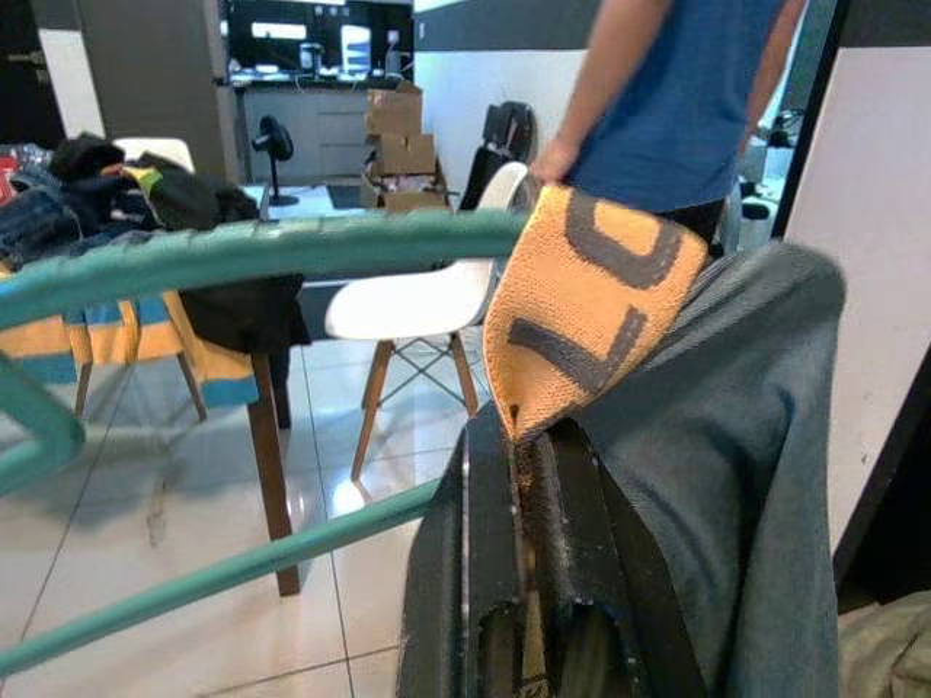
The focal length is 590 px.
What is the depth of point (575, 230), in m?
0.082
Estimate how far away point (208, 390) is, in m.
0.895
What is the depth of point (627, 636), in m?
0.064
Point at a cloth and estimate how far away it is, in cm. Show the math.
Pixel: (600, 272)
Edge pixels: (517, 439), (631, 211)
Apparent span = √((631 − 517)² + (439 − 211)²) = 255 px
Physical span ≈ 3.6 cm
Depth = focal length × physical span ÷ apparent span = 590 × 3.6 ÷ 255 = 8.3 cm
